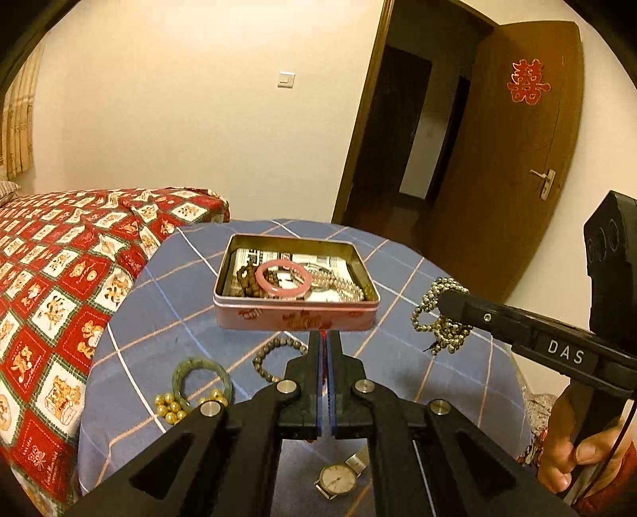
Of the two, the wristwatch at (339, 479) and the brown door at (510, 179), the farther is the brown door.
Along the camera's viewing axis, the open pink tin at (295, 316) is 27.6 cm out.
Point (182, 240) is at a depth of 37.3 cm.
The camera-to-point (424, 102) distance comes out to 233.4 cm.
